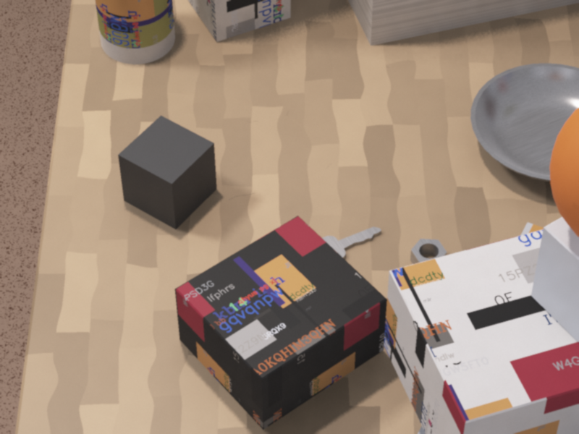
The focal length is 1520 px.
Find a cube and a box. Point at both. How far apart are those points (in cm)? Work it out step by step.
Cube: at (168, 171), depth ≈ 94.4 cm
Box: at (281, 320), depth ≈ 85.7 cm
Difference across the image ≈ 11.2 cm
Depth difference = 94.4 − 85.7 = 8.7 cm
Straight-line distance = √(difference across the image² + depth difference²) = √(11.2² + 8.7²) = 14.2 cm
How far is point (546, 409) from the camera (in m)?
0.738
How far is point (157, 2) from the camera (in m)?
1.039
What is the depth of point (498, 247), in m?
0.794
